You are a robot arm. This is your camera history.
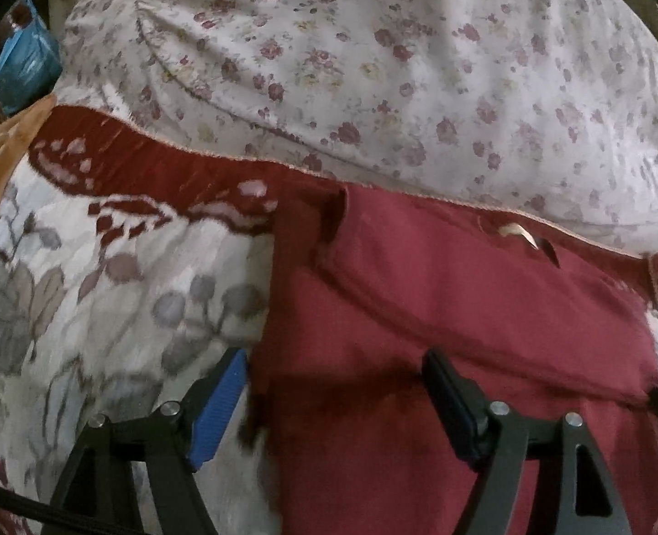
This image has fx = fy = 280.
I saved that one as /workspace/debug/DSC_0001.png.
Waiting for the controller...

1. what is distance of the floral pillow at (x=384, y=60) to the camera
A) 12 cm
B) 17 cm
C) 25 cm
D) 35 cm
C
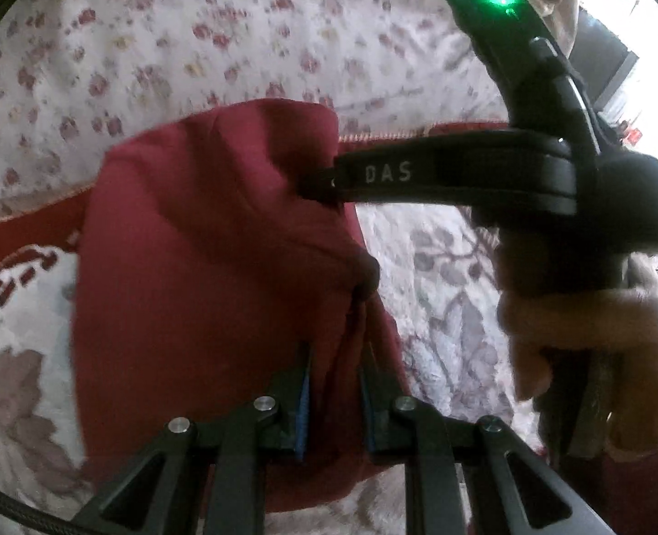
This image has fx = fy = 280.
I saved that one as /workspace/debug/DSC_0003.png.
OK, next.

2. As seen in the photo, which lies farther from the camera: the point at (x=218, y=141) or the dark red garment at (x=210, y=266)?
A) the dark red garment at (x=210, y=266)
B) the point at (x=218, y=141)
B
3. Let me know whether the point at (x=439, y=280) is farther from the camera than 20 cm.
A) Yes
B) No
A
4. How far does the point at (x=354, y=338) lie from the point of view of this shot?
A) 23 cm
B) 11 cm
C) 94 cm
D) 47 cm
B
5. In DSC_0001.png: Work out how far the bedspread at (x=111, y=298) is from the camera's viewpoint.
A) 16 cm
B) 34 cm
A
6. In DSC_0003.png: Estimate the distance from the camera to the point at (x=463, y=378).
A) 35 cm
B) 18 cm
B
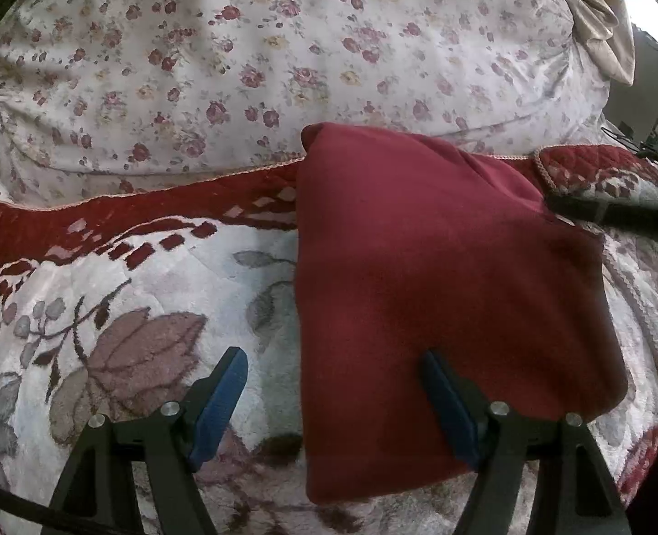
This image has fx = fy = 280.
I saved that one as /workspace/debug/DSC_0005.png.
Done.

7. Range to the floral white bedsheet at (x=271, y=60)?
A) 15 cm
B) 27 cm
B
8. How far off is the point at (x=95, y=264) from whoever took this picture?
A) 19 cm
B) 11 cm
A
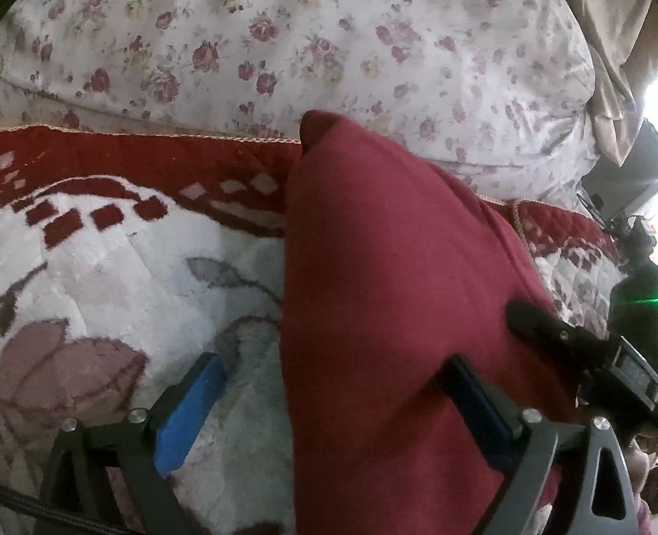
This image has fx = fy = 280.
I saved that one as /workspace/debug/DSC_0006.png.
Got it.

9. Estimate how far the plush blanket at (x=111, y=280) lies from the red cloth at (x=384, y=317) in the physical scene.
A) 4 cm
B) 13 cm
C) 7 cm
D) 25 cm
B
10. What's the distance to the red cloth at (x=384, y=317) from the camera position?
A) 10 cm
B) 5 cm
A
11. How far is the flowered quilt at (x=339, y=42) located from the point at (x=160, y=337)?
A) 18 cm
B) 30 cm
B
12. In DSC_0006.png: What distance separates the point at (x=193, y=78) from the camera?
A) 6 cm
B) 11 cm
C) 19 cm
C
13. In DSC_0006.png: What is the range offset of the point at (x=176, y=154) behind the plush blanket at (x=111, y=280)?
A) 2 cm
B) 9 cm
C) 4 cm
B
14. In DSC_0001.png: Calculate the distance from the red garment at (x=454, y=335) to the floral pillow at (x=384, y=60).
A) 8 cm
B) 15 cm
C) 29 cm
C
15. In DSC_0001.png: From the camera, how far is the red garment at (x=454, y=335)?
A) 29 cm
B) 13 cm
B
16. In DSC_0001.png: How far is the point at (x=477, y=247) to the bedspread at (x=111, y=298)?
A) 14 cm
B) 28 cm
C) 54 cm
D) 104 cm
B
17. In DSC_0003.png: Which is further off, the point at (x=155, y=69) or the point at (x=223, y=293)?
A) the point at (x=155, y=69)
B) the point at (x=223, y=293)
A
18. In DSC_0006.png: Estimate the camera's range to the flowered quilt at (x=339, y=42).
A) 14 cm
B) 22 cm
B
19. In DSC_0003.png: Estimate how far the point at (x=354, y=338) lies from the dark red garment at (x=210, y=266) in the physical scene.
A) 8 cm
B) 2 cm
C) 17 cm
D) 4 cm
A
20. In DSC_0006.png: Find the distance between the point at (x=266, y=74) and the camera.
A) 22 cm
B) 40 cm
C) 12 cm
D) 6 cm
A
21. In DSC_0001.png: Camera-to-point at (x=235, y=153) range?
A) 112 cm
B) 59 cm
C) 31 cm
C
